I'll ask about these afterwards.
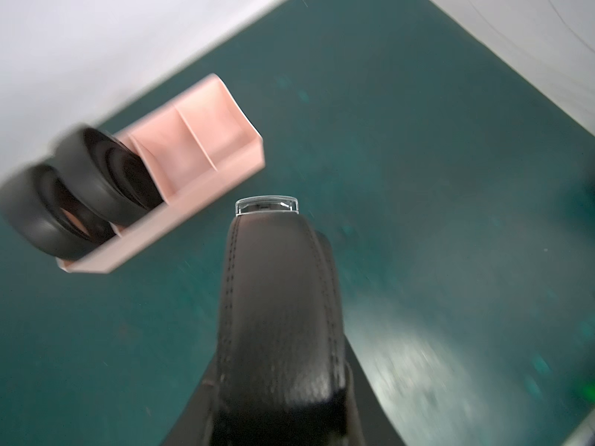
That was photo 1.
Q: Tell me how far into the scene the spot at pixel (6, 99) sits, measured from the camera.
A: 0.295 meters
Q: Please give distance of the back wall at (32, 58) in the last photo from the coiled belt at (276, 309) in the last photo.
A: 0.458 meters
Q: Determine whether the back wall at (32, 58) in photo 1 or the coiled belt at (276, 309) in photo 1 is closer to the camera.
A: The coiled belt
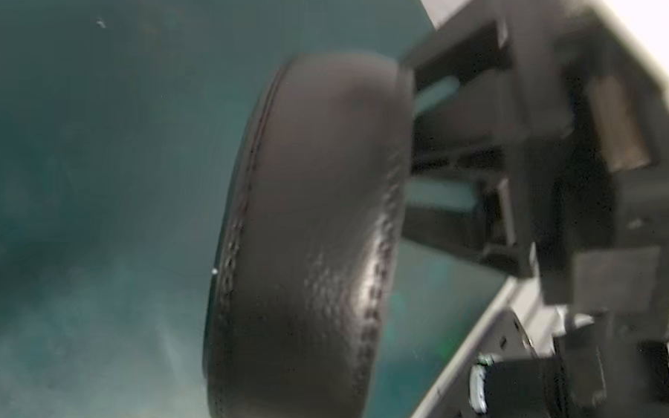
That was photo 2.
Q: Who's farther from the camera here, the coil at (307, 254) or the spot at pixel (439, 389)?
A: The spot at pixel (439, 389)
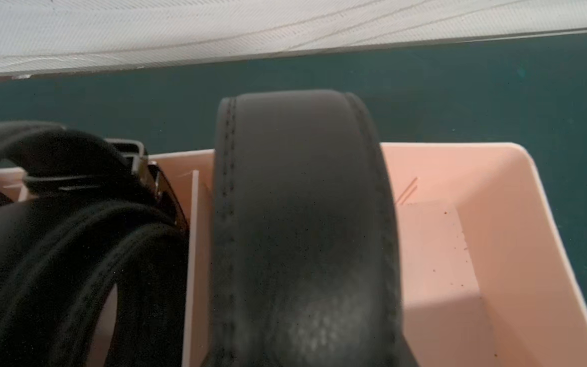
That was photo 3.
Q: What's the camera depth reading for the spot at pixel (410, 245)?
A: 0.190 meters
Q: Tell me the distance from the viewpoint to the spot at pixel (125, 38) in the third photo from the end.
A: 0.338 meters
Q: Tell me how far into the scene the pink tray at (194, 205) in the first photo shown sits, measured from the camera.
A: 0.343 meters
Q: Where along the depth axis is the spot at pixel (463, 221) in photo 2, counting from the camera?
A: 0.171 meters
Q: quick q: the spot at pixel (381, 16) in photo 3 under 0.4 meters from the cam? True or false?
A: True
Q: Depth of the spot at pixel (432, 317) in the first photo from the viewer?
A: 0.352 meters
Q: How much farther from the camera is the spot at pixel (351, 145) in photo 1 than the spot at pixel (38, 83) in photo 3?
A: 0.161 meters
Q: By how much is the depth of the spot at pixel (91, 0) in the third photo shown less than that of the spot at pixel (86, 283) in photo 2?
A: 0.039 meters
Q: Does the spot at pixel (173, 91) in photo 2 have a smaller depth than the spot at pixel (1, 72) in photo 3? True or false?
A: False
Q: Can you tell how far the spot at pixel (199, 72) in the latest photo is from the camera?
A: 0.243 meters
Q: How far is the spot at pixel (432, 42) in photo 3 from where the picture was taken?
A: 0.257 meters
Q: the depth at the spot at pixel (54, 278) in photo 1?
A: 0.334 meters
